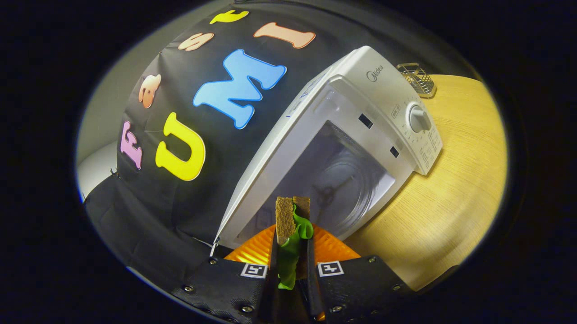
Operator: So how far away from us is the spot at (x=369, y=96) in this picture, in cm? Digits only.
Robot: 11.7
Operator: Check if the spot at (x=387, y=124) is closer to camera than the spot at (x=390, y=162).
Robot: Yes.
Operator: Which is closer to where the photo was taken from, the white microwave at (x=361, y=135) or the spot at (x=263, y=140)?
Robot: white microwave at (x=361, y=135)
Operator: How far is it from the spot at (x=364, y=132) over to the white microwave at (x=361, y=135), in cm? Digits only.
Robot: 0.6
